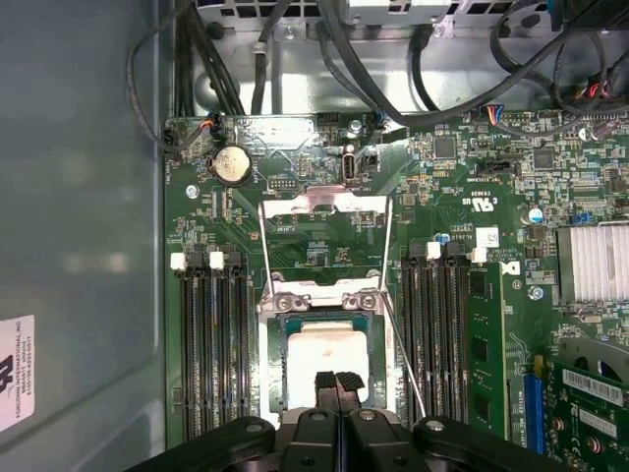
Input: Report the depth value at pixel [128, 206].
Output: 18.5 cm.
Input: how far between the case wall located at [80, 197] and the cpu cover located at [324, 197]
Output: 9.7 cm.
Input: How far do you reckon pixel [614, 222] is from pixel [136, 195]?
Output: 26.2 cm.
